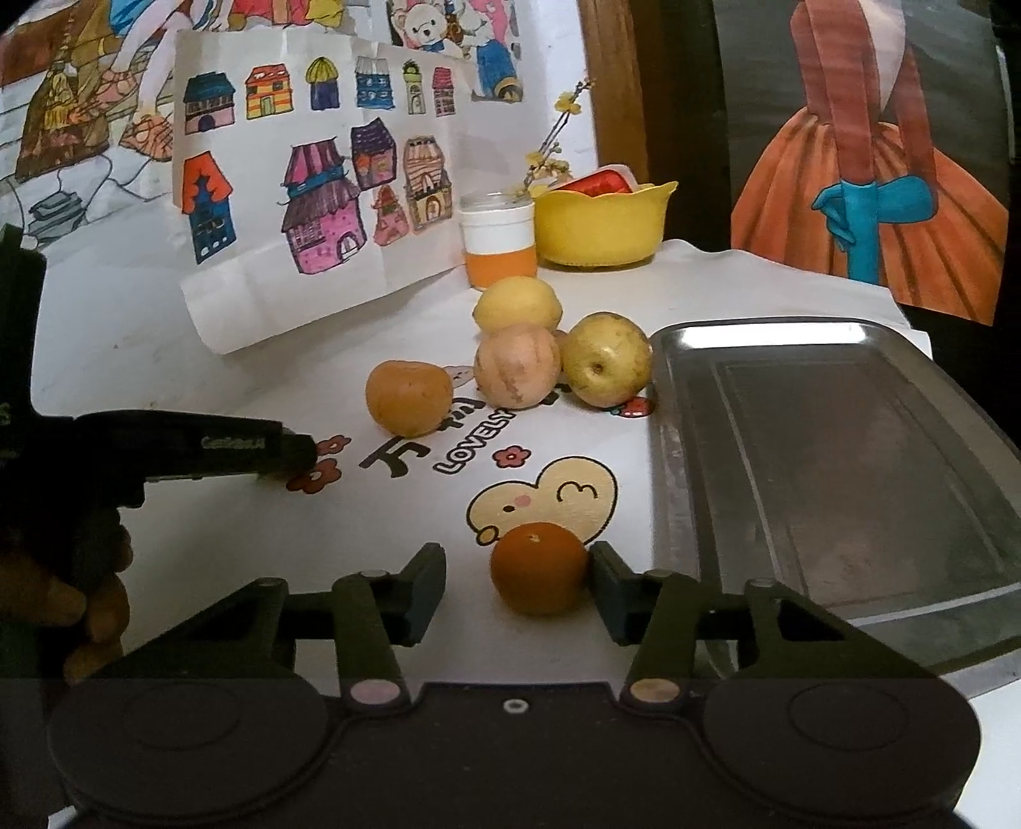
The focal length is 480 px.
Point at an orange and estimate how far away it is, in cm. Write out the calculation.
Pixel: (540, 567)
Edge pixels: (538, 521), (538, 617)
Size in the image = 617 - 521 = 96 px
True size ≈ 3.2 cm
Distance = focal length * true size / size in the image = 480 * 3.2 / 96 = 16.0 cm
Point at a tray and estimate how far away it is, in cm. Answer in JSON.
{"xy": [829, 446], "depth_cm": 20.9}
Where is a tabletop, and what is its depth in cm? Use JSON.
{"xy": [191, 357], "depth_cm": 28.4}
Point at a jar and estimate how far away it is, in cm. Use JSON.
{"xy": [497, 239], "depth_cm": 47.4}
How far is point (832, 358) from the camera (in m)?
0.285
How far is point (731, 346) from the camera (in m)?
0.323
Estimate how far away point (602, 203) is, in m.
0.466
